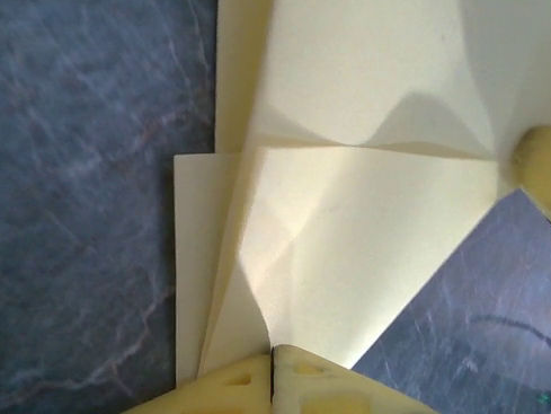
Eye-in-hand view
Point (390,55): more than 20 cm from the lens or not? nope
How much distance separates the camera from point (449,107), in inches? 5.4
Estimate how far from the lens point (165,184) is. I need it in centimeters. 7.2
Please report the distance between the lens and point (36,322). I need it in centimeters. 6.1
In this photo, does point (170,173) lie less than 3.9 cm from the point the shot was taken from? nope
